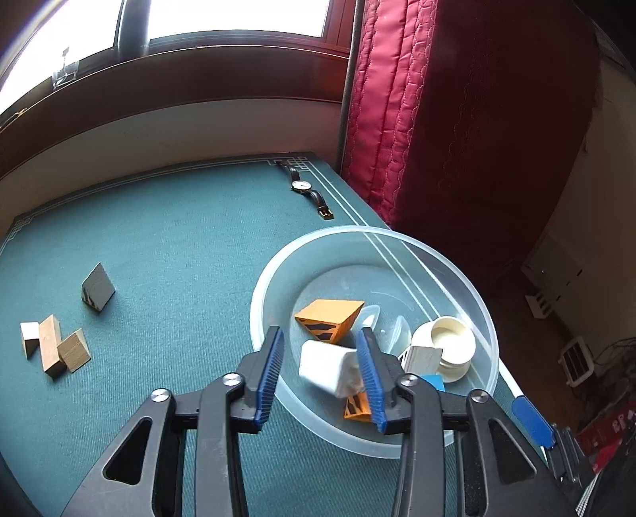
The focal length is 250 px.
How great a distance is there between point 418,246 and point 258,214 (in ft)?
0.670

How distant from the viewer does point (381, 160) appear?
1.124 feet

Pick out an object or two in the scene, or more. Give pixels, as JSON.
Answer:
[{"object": "clear bowl", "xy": [281, 392]}, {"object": "white charger", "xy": [329, 367]}]

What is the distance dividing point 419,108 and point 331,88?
260 mm

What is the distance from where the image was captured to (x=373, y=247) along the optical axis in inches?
11.05

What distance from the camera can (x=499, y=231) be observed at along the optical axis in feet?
1.776

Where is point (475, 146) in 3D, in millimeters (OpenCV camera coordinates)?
(254, -198, 296)

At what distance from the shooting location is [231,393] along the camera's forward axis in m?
0.069

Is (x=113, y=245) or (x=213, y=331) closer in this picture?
(x=213, y=331)

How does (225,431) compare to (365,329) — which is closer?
(225,431)

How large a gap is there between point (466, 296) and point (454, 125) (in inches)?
9.46

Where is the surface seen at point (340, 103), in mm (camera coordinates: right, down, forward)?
(49, -362, 444)

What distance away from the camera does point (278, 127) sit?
0.435 metres

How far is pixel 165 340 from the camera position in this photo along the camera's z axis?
172mm

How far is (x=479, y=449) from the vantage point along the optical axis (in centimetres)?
4.1

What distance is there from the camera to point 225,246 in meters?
0.260

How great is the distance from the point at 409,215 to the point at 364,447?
0.330m

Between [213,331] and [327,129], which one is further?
[327,129]
